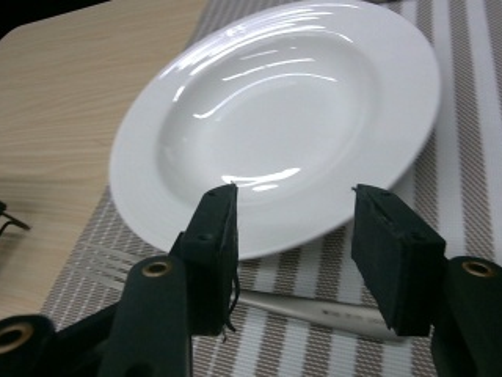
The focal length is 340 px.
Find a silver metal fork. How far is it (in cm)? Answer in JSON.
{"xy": [353, 318], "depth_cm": 15.4}
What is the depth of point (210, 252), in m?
0.072
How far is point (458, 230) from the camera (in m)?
0.166
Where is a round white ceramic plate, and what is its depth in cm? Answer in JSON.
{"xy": [287, 110], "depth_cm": 24.5}
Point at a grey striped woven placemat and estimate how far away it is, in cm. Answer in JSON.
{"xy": [490, 184], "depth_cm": 17.3}
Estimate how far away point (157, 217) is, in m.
0.195
